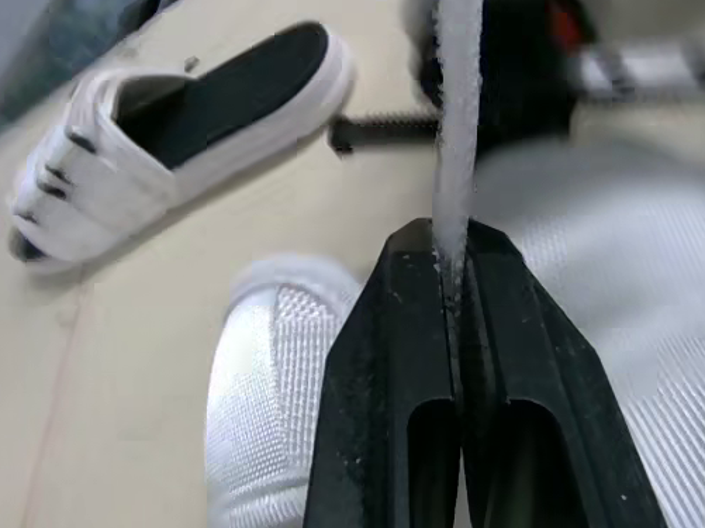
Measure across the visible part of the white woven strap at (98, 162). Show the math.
True size ~ 10.6 cm
Endpoints: (89, 256), (108, 70)
Apparent size = sqrt((108 - 89)**2 + (256 - 70)**2) = 187 px
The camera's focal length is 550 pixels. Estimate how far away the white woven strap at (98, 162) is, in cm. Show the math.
Depth = focal length * true size / apparent size = 550 * 10.6 / 187 = 31.2 cm
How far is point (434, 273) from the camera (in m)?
0.07
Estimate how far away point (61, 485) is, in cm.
23.2
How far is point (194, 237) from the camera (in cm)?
29.0
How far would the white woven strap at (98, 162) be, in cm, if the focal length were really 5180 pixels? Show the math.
Depth = focal length * true size / apparent size = 5180 * 10.6 / 187 = 293.6 cm
